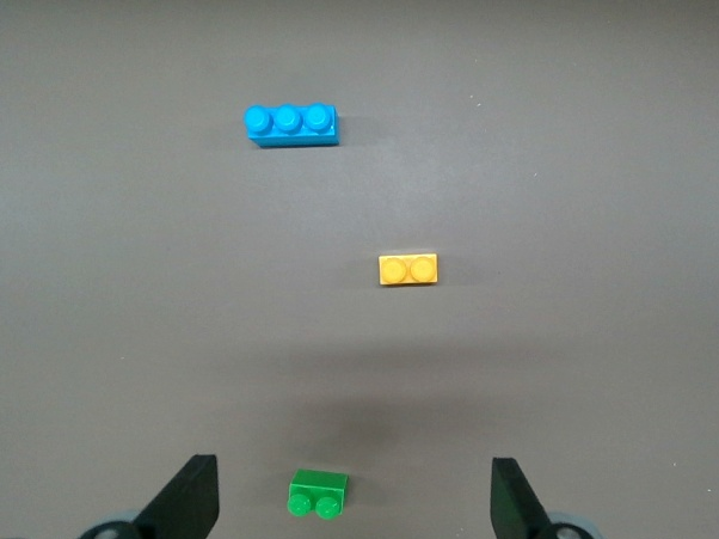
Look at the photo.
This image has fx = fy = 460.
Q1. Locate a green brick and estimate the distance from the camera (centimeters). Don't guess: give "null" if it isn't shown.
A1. [318, 494], 52.5 centimeters

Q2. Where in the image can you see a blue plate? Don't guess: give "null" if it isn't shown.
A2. null

